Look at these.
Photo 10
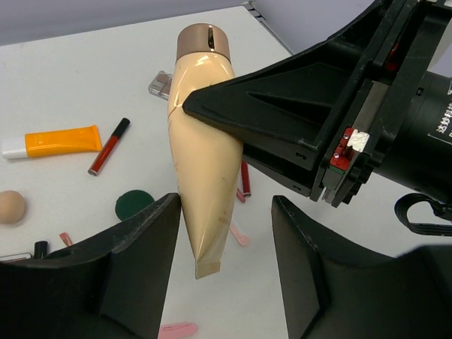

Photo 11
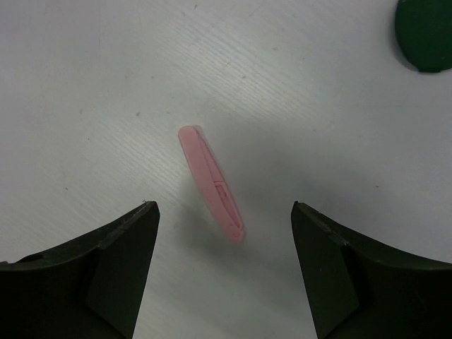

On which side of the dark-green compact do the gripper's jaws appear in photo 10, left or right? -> right
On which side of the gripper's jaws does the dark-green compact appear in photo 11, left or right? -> right
